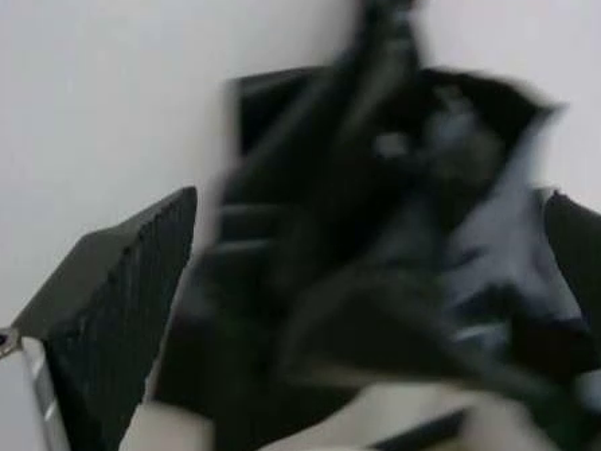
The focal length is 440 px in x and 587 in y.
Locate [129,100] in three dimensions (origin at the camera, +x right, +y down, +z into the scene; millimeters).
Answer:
(-125, -69, 328)

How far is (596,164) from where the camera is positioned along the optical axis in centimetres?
56.4

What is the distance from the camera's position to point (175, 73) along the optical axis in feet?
1.090

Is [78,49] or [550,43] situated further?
[550,43]

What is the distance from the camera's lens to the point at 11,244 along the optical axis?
33.3 cm

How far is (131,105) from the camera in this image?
330 mm

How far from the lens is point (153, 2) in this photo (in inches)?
12.21

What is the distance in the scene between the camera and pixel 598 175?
0.574 m

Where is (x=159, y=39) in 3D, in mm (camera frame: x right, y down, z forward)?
(-102, -101, 320)

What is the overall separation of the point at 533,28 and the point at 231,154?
0.334 m

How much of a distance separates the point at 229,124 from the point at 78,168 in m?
0.114

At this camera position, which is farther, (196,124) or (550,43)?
(550,43)

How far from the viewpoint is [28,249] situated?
33.8cm

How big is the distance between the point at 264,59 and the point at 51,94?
0.152 m

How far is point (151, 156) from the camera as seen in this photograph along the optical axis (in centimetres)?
34.8

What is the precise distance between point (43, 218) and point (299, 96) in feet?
0.675

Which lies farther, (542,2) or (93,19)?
(542,2)

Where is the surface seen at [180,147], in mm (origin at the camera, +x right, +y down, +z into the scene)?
(-94, -47, 354)

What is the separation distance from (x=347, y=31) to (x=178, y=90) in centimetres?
14.6

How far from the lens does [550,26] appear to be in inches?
17.69

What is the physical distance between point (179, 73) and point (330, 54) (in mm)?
125
